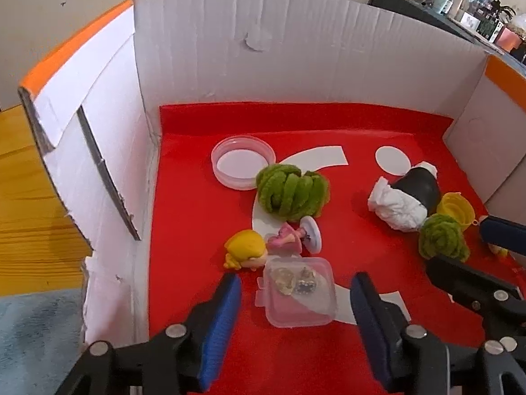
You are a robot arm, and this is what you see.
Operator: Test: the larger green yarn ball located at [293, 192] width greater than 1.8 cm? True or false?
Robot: true
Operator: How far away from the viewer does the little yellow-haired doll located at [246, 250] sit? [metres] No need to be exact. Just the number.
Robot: 0.13
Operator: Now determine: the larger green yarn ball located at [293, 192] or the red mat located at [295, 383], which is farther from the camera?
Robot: larger green yarn ball
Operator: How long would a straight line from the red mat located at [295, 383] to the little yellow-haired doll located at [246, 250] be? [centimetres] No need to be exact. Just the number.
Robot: 7
